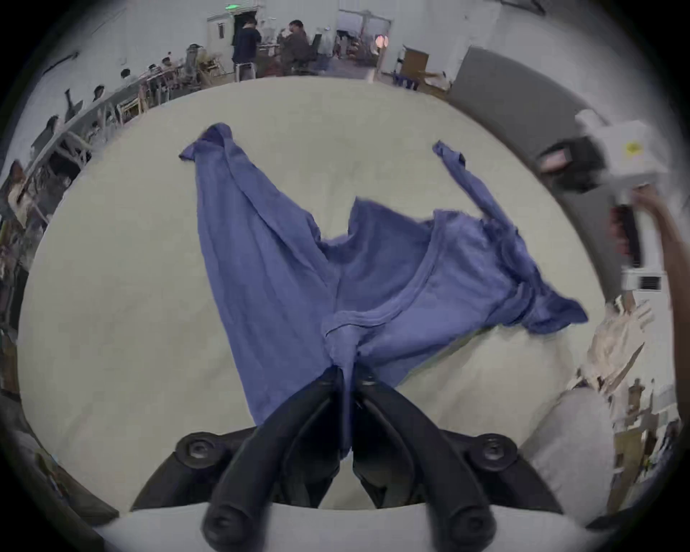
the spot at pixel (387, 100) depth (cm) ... 72.7
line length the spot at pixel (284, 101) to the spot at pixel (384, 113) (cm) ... 35.4
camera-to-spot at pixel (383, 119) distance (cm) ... 52.4
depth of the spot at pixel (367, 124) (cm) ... 46.4
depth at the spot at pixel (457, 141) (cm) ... 59.3
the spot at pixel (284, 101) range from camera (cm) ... 50.1
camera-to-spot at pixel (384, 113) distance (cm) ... 57.2
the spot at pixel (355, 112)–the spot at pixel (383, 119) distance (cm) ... 9.2
